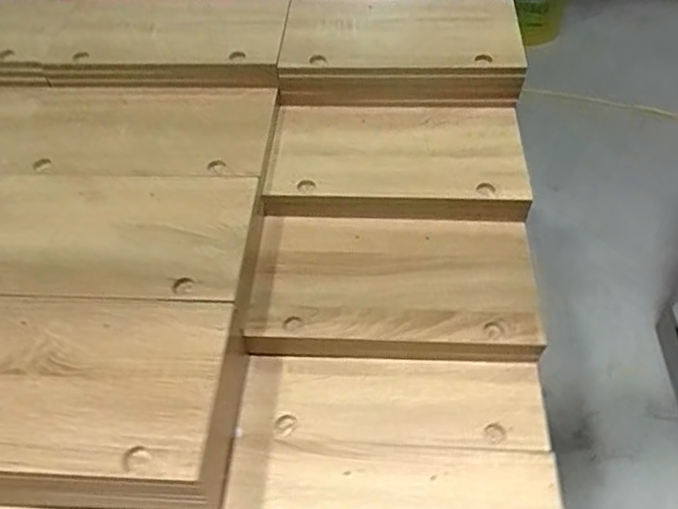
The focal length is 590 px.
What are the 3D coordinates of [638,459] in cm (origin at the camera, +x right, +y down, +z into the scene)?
(61.3, 41.9, 120.6)

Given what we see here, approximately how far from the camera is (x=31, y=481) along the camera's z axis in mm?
582

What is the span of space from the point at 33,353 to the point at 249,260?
0.943 feet

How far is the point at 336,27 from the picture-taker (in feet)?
3.20

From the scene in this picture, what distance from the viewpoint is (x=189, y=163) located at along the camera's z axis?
36.77 inches

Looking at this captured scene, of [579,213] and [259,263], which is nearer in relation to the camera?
[259,263]

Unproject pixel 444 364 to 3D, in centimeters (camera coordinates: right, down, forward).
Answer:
(13.0, 13.7, 73.2)

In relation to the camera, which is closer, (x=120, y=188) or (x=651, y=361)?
(x=120, y=188)

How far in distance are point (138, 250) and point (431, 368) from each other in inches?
15.55

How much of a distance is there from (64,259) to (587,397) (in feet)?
3.58

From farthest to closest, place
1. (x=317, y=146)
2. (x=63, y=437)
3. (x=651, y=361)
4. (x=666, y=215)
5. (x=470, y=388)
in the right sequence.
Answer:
(x=666, y=215), (x=651, y=361), (x=317, y=146), (x=470, y=388), (x=63, y=437)

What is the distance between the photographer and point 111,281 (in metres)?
0.71

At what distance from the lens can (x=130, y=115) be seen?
1.00 meters

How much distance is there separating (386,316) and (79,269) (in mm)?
390

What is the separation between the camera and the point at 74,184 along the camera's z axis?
87.0 cm

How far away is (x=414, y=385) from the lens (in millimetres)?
725

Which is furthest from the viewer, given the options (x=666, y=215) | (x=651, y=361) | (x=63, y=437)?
(x=666, y=215)

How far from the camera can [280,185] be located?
2.781ft

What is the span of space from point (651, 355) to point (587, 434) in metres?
0.29

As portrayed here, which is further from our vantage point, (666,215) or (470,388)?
(666,215)

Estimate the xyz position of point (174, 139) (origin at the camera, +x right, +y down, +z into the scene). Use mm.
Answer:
(-258, -180, 924)

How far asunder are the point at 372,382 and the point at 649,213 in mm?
1158

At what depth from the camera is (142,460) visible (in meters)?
0.57
